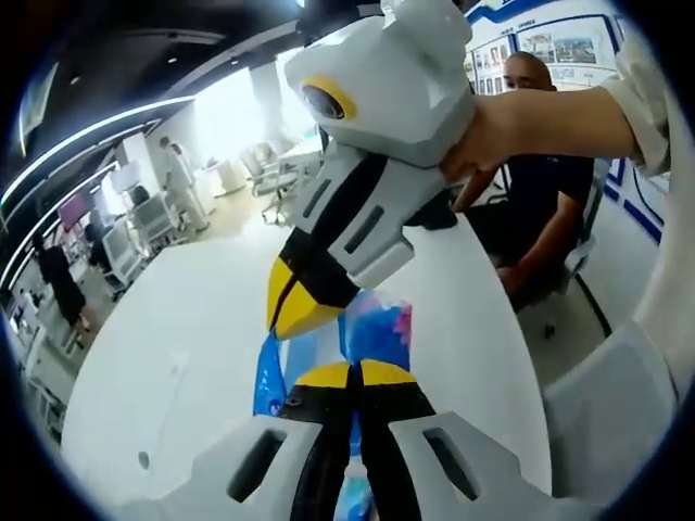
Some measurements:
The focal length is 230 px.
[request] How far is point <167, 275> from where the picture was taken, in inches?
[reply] Approx. 23 in.
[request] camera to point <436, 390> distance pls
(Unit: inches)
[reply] Approx. 10 in.
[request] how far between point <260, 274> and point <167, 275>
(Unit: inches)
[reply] Approx. 16 in.
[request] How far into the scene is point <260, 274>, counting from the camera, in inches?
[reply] Approx. 20 in.
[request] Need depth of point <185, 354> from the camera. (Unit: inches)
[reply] Approx. 13 in.
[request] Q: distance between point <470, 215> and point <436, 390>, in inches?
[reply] Approx. 36 in.
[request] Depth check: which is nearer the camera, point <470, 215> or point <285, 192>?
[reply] Point <470, 215>.
